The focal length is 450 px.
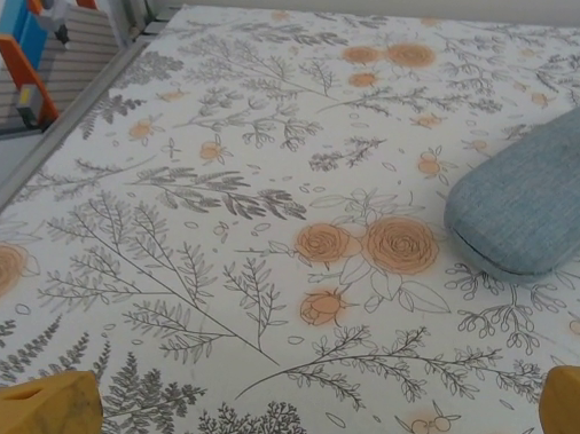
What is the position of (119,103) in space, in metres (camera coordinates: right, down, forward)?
(-0.127, -0.085, 0.343)

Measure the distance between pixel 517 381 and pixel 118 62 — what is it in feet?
1.350

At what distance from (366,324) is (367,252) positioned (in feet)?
0.140

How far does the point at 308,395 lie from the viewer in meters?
0.186

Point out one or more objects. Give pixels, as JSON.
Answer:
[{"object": "blue-grey fabric glasses case", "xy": [563, 184]}]

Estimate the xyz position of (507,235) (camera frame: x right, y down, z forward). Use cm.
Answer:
(9.8, 0.8, 19.8)

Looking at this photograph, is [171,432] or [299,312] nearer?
[171,432]

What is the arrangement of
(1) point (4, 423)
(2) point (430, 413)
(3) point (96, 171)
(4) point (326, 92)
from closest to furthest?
(1) point (4, 423), (2) point (430, 413), (3) point (96, 171), (4) point (326, 92)

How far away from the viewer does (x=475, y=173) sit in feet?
0.728

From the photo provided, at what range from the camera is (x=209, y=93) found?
34.7cm

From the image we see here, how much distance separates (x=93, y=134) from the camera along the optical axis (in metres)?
0.319

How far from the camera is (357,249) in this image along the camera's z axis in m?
0.237

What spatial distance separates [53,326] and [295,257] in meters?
0.120

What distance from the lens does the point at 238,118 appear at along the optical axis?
323mm

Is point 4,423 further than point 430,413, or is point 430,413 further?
point 430,413

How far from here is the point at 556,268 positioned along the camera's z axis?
20.0 cm

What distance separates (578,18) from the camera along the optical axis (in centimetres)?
44.1

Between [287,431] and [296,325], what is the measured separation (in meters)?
0.047
